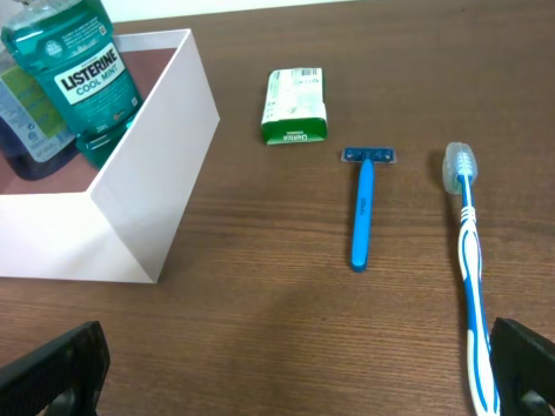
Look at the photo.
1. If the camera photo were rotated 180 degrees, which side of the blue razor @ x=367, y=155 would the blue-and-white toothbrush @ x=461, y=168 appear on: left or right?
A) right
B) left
B
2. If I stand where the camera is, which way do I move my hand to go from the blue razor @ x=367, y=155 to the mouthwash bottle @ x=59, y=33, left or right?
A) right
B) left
B
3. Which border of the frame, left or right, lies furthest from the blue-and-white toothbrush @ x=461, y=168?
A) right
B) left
B
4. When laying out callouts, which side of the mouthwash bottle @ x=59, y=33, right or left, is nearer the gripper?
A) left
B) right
B
